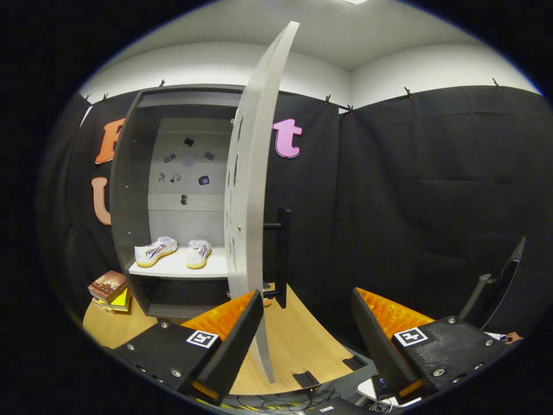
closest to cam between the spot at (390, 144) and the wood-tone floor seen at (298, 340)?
The wood-tone floor seen at (298, 340)
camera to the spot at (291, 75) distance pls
Roughly 1.068 metres
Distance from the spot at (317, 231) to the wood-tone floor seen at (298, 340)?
Roughly 0.720 metres
